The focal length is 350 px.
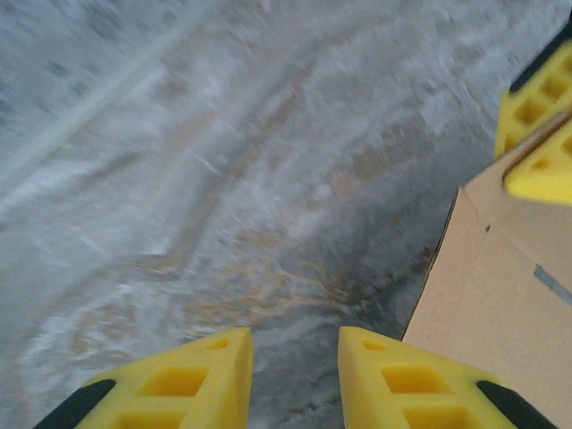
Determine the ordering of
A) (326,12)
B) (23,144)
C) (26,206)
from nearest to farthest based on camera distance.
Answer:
1. (26,206)
2. (23,144)
3. (326,12)

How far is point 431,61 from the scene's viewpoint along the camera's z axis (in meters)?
0.357

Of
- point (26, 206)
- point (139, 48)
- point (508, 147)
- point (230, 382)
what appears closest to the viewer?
point (230, 382)

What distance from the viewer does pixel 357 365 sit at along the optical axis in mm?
70

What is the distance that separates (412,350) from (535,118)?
0.427 feet

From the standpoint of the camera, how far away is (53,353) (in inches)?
9.34

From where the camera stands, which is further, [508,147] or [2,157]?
[2,157]

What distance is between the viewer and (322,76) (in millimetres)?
335

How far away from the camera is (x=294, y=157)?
0.305 metres

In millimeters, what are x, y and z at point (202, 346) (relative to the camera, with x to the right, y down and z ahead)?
(-20, 30, 79)

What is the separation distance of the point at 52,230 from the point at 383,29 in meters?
0.359

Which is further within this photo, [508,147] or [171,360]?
[508,147]

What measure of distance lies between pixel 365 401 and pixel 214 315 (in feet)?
0.690

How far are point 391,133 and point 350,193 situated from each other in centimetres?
7.4

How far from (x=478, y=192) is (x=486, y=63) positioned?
0.921ft

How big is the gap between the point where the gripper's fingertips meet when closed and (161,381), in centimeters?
3.6

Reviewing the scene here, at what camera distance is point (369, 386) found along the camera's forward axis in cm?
6.2

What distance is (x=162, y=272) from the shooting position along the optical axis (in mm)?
262

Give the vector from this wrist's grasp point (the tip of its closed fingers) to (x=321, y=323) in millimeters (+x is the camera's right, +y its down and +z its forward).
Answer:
(22, 47, 171)

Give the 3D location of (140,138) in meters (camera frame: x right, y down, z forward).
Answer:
(-0.126, -0.064, 0.294)

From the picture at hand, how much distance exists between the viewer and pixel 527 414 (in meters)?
0.054

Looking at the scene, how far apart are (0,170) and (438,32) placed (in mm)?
430

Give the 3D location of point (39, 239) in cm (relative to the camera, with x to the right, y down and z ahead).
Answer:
(-18.7, 1.9, 25.9)

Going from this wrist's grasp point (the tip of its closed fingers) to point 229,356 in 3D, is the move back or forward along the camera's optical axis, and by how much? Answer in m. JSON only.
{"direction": "back", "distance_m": 0.020}

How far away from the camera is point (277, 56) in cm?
33.6

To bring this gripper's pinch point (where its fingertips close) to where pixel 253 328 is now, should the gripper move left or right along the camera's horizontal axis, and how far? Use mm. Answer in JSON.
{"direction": "left", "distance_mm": 28}

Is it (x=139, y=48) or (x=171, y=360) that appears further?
(x=139, y=48)
